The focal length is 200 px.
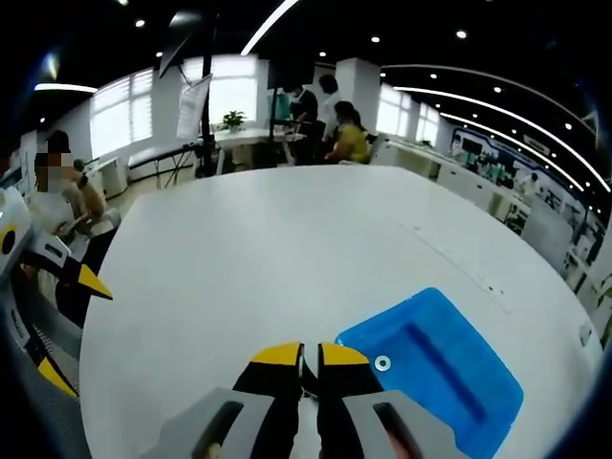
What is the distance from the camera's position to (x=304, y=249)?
0.964 feet

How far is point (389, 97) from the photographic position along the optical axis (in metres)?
3.61

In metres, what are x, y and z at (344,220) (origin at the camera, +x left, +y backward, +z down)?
(-0.068, -0.375, -0.045)

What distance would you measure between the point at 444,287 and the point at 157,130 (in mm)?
4454

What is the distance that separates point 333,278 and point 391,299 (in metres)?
0.08

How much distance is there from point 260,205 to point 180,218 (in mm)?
170

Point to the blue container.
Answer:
(459,387)

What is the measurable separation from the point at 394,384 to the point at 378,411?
124mm

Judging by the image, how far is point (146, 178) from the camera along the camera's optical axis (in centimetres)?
295.8

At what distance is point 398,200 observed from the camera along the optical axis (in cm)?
50.5

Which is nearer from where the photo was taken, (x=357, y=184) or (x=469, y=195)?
(x=357, y=184)

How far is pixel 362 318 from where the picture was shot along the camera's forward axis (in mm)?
200

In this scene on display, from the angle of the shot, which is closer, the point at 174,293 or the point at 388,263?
the point at 174,293

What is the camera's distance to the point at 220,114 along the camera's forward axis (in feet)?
10.10

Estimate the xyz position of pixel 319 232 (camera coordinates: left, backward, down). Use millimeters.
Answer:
(-18, -334, -19)

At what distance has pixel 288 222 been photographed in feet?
1.16

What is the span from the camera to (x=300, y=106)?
6.360 feet

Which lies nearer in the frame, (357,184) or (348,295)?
(348,295)
